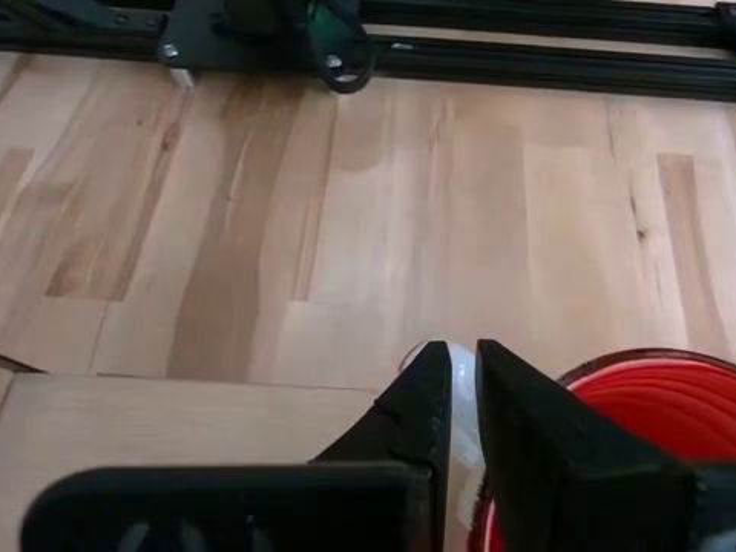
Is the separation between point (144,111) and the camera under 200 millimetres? no
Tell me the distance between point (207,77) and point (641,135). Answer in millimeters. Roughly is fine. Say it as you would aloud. two hundred ninety-nine millimetres
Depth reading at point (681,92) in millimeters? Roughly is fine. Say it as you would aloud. three hundred twenty-six millimetres
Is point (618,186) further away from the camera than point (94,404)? yes
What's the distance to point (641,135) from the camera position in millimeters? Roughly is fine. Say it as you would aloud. three hundred seventeen millimetres
